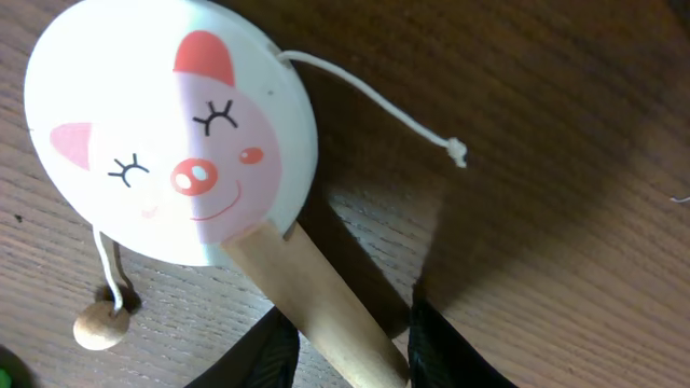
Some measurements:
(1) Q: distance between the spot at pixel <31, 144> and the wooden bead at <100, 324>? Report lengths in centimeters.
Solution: Approximately 5 centimeters.
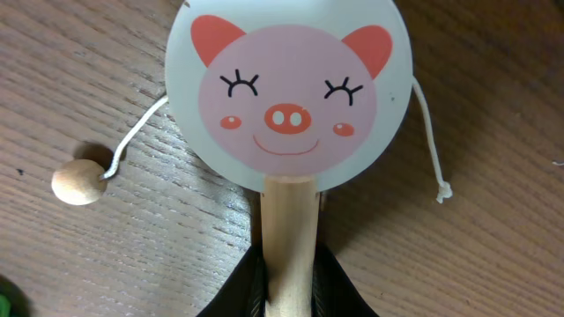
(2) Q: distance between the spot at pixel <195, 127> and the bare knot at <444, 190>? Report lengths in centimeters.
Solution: Approximately 7 centimeters.
